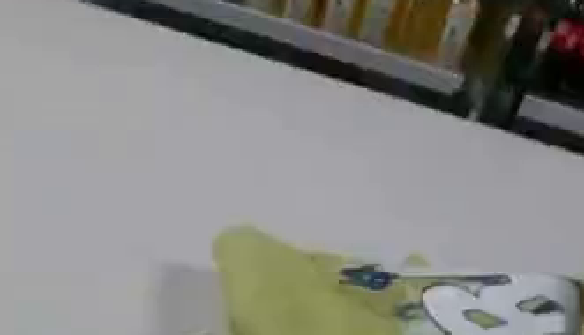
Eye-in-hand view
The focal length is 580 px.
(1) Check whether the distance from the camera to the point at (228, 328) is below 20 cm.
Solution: Nope
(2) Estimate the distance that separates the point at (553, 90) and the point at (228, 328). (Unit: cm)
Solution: 104.4
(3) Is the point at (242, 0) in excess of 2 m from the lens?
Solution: Nope
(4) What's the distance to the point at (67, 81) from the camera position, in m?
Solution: 0.415
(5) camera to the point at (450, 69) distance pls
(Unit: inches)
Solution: 43.4
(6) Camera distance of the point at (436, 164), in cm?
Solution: 47.3
